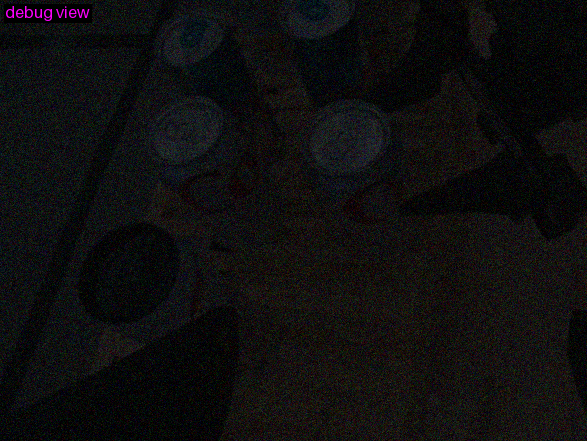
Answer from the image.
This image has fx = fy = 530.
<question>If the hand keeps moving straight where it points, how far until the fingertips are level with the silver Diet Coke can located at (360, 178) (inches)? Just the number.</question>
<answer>8.0</answer>
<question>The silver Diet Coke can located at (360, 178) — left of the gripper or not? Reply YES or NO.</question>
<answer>YES</answer>
